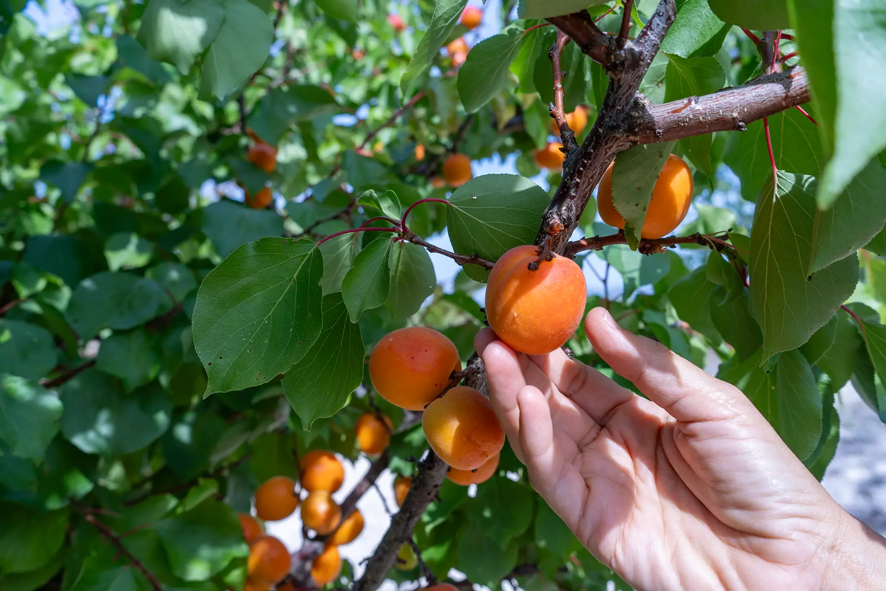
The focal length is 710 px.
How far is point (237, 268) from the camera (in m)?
0.343
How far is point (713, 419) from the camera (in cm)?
36.7
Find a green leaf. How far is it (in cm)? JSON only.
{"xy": [789, 265], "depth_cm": 32.9}
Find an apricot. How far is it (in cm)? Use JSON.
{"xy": [534, 300], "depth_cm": 30.4}
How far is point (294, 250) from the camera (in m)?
0.357
